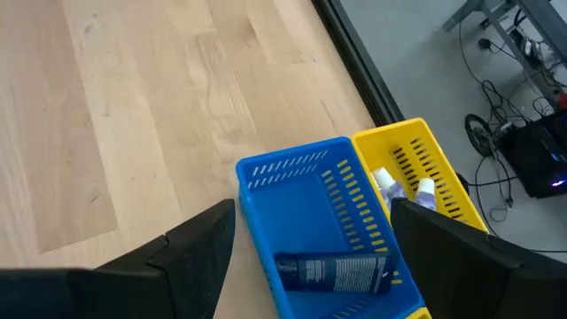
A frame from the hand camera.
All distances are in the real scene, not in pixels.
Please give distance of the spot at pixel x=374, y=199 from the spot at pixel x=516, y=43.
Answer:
268.7 cm
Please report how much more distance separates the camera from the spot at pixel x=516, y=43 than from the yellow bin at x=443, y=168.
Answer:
183.9 cm
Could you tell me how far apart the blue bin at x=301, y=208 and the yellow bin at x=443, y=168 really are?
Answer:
15.8 cm
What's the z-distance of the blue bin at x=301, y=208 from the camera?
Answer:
27.6 cm
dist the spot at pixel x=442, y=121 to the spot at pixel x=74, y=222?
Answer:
199.4 cm
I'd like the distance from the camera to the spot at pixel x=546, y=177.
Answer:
176.3 cm
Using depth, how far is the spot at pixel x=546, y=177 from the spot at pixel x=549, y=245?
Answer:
40.9 cm
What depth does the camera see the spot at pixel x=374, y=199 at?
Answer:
24.6 cm
